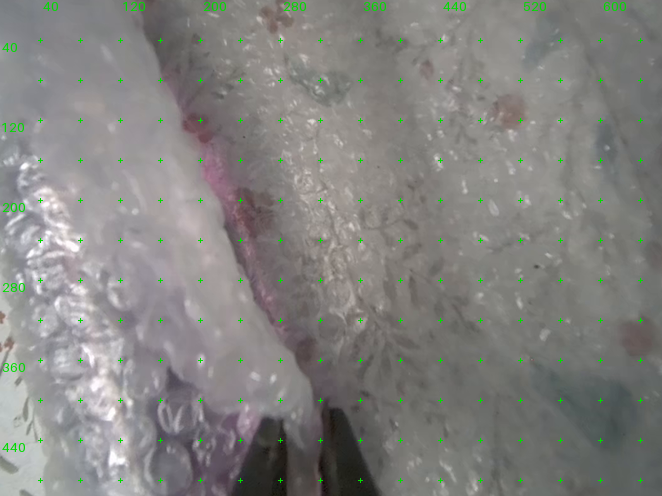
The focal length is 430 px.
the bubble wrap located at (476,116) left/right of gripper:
right
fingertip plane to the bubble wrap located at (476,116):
8 cm
